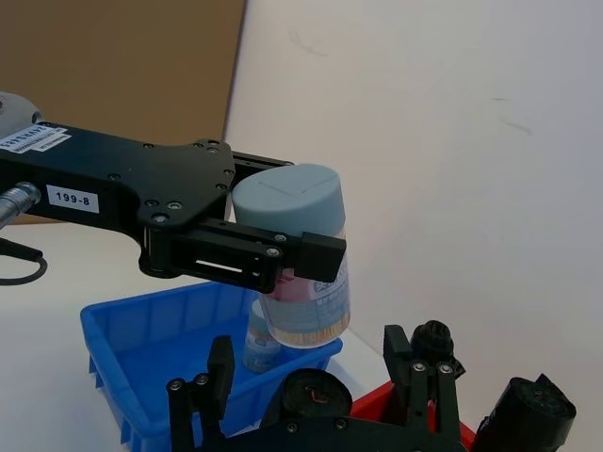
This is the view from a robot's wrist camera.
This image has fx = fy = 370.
How far from the camera would you say the point at <445, 358> is, in meters? Leave out the unit.
0.328
Which one is more distant from the lens: the point at <469, 299> or the point at <589, 35>?
point at <469, 299>
Tell me how far it is between the point at <445, 358> and the point at <469, 299>. I need it in meters. Leave out the unit.
0.141
